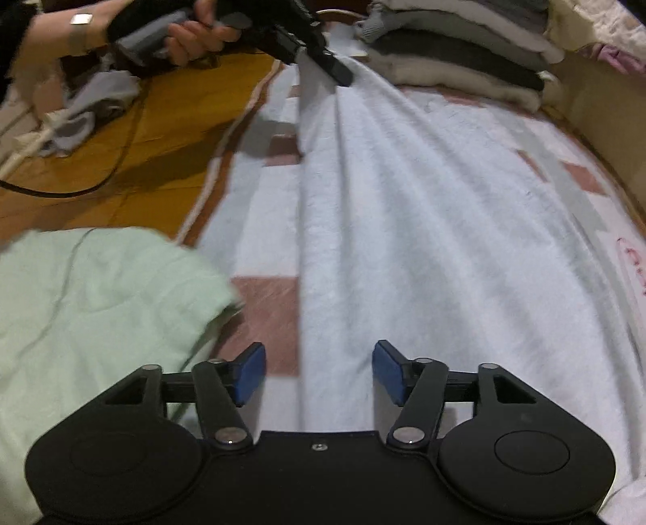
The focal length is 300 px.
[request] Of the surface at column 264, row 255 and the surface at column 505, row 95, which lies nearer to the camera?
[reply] The surface at column 264, row 255 is in front.
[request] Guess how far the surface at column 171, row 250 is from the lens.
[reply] Depth: 195 mm.
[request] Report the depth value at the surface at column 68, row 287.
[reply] It's 189 mm away.
